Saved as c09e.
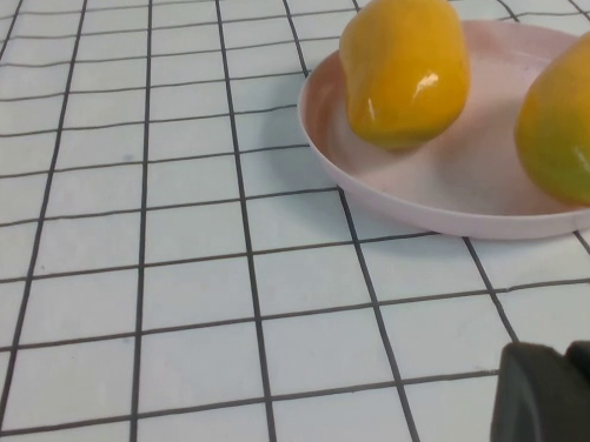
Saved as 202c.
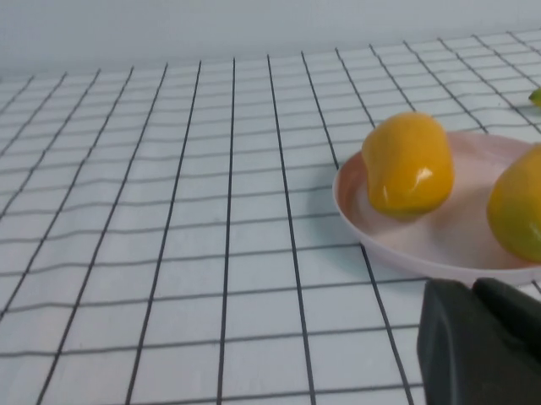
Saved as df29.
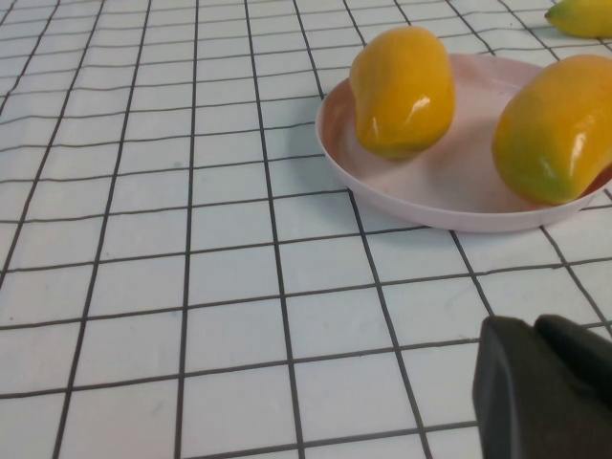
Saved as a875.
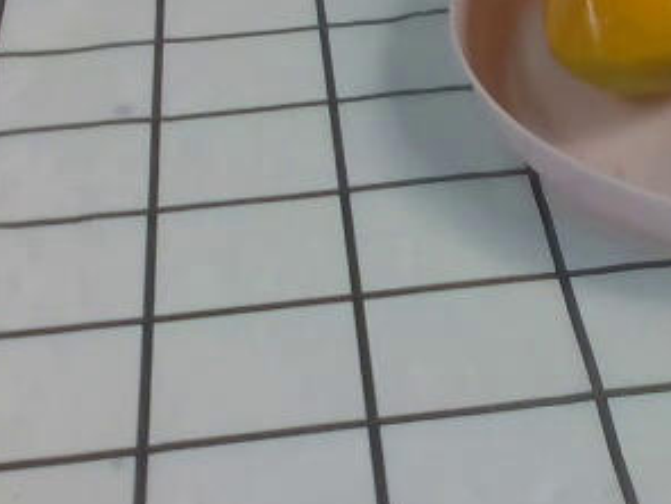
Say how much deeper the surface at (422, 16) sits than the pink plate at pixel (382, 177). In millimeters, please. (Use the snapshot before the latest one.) 178 millimetres
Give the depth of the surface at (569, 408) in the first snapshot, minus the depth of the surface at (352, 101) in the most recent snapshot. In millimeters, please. -291 millimetres
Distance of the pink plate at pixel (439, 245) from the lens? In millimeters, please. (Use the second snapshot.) 354 millimetres
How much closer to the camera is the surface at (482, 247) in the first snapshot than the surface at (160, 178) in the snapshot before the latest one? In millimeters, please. 56 millimetres
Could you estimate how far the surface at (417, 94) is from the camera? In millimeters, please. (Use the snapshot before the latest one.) 324 millimetres
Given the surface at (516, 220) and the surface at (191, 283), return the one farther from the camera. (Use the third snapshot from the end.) the surface at (191, 283)
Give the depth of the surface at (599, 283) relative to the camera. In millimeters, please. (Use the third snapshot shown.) 285 millimetres
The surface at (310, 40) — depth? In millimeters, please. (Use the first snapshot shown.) 474 millimetres
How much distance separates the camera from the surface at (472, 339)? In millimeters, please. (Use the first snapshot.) 276 millimetres
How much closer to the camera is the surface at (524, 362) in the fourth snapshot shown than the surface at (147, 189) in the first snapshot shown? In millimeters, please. 61 millimetres
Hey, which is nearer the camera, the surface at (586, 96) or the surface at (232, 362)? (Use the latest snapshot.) the surface at (232, 362)
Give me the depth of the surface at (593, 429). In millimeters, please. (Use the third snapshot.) 71 millimetres
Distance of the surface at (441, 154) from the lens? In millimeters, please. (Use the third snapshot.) 371 millimetres
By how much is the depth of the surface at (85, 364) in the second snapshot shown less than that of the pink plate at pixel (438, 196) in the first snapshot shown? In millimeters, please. 45 millimetres
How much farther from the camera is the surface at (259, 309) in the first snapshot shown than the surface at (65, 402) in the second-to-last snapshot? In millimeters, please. 40 millimetres
